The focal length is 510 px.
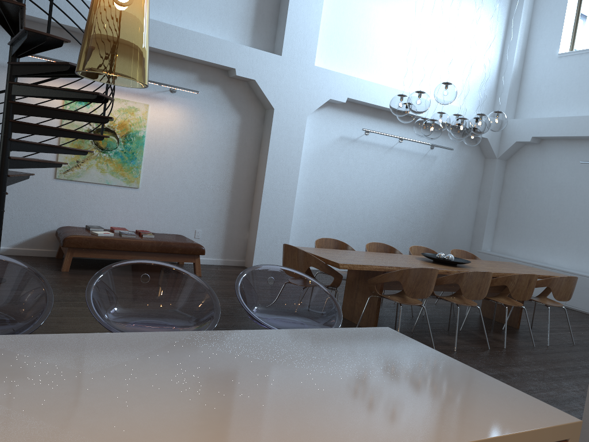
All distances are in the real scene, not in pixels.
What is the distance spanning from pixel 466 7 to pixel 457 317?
7169mm

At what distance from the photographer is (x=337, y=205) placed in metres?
9.07

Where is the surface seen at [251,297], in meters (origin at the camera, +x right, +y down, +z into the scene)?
(-0.21, 0.37, 2.45)

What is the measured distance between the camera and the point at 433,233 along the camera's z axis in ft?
33.8

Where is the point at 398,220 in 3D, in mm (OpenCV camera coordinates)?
(1996, -17, 9807)

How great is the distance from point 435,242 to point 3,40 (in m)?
8.07

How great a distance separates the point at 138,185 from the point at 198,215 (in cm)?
102

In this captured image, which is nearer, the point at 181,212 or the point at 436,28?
the point at 181,212

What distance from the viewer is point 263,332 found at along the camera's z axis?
1937 mm

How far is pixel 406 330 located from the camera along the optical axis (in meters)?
5.72

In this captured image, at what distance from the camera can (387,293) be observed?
7.72 m

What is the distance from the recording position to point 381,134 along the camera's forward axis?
933 cm

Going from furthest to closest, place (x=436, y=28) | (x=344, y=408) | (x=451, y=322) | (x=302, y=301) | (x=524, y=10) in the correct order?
1. (x=524, y=10)
2. (x=436, y=28)
3. (x=451, y=322)
4. (x=302, y=301)
5. (x=344, y=408)

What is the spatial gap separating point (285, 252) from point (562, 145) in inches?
276

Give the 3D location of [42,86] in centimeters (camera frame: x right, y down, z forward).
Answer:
(-248, -132, 502)

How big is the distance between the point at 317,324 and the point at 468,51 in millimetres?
9232

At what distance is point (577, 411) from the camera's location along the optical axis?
3.98 metres

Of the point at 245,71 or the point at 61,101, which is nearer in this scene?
the point at 61,101

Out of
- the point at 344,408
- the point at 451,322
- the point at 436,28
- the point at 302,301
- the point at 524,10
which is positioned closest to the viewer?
the point at 344,408

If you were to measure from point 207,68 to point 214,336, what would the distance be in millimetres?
6457

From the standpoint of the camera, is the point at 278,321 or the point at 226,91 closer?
the point at 278,321

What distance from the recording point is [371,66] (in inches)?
355

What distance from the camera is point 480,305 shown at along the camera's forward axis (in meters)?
7.82
